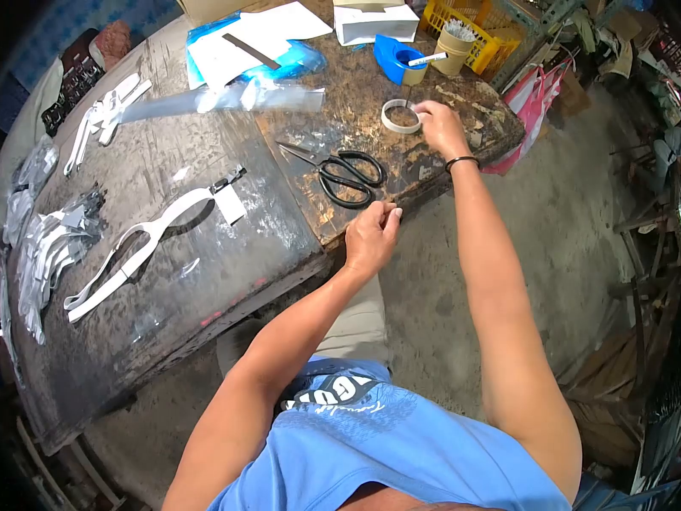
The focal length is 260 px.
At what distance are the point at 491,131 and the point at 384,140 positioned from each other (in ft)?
0.869

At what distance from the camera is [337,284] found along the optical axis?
0.365 metres

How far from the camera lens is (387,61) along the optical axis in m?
0.466

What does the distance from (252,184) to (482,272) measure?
0.420 metres

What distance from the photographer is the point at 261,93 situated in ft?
1.640

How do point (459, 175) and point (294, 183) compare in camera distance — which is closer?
point (459, 175)

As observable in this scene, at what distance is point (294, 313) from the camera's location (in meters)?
0.345

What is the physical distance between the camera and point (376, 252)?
0.375 metres

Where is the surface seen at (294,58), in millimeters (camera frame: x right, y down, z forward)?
(-123, -481, 498)

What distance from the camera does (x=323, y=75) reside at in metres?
0.507

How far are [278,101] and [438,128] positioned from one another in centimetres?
35.2

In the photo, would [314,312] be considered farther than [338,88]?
No

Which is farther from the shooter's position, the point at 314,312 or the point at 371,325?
the point at 371,325

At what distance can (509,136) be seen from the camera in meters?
0.494

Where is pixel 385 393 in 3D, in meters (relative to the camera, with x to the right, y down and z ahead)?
(0.054, 0.173, 0.293)

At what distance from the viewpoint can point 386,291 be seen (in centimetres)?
119.8

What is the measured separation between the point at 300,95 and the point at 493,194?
4.255ft

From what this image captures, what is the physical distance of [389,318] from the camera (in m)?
1.188

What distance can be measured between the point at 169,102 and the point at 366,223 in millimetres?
635

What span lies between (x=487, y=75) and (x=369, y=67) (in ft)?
1.535

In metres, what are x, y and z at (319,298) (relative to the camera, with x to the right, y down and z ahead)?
(-0.029, 0.058, 0.355)
